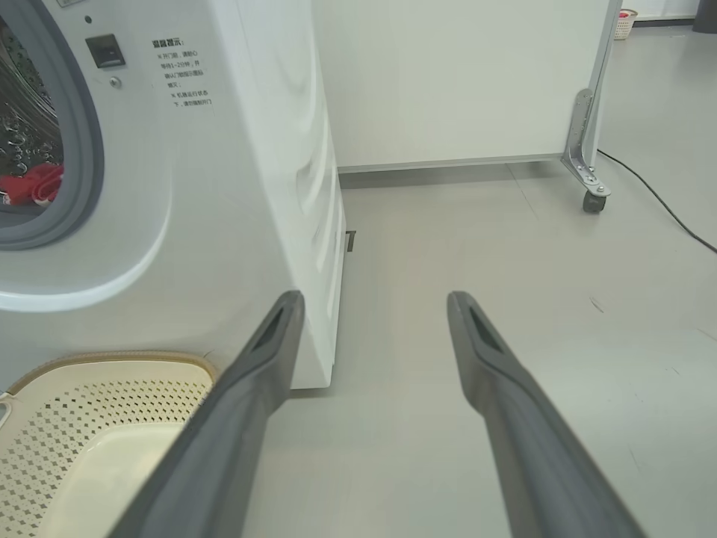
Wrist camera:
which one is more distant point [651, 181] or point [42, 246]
point [651, 181]

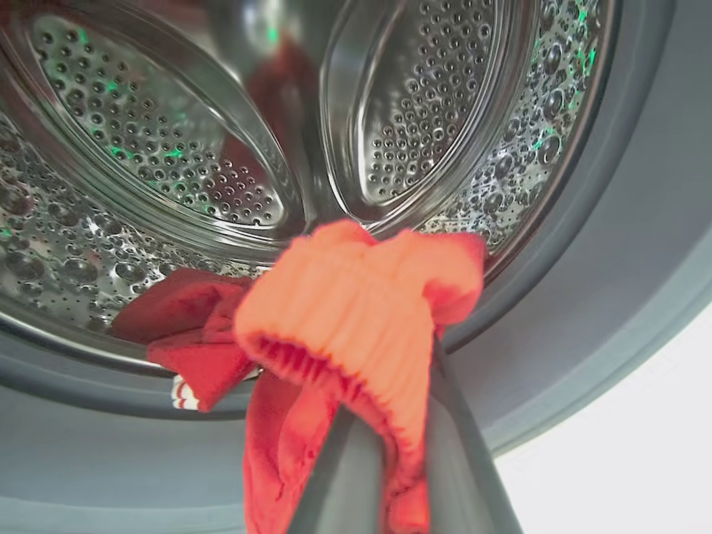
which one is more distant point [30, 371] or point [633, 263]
point [30, 371]

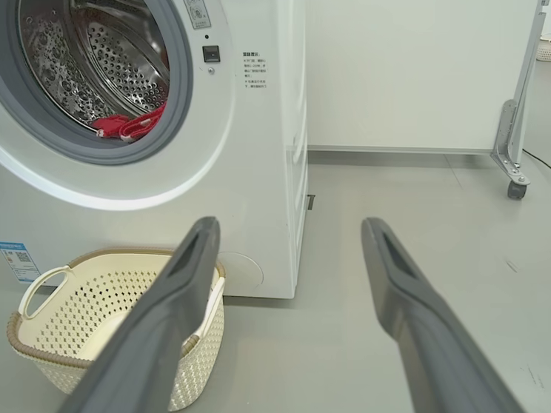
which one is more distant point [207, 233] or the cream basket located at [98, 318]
cream basket located at [98, 318]

